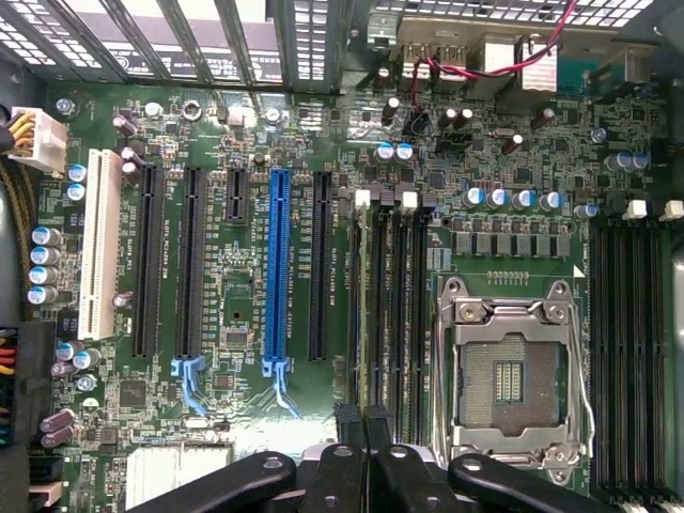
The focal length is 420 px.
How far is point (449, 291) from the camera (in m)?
0.214
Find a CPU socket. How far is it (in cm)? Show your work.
Location: (509, 390)
Edge pixels: (431, 376), (583, 383)
Span in the image = sqrt((583 - 431)^2 + (383 - 376)^2) = 152 px
Real span: about 8.0 cm
Distance = focal length * real span / span in the image = 420 * 8.0 / 152 = 22.1 cm
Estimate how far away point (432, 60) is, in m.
0.204
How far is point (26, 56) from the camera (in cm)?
18.7
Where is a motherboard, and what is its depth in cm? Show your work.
Location: (291, 257)
Edge pixels: (36, 299), (591, 280)
Span in the image = sqrt((591 - 36)^2 + (299 - 280)^2) = 555 px
Real span: about 27.4 cm
Distance = focal length * real span / span in the image = 420 * 27.4 / 555 = 20.7 cm
